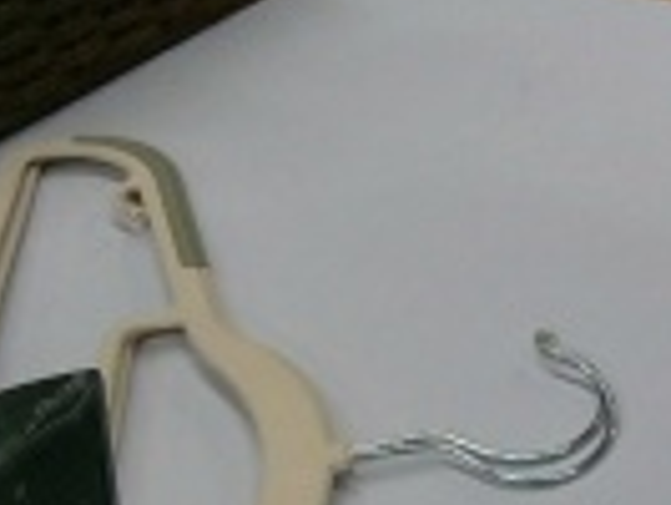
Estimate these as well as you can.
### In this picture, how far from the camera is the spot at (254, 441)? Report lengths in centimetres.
Its depth is about 32.9 cm.

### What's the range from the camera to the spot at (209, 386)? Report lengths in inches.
That's 13.9 in.

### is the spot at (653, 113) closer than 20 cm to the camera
No

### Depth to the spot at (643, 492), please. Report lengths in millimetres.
I'd say 280 mm.

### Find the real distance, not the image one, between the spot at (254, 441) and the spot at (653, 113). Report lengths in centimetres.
It's about 21.2 cm.

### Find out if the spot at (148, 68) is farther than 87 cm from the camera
No

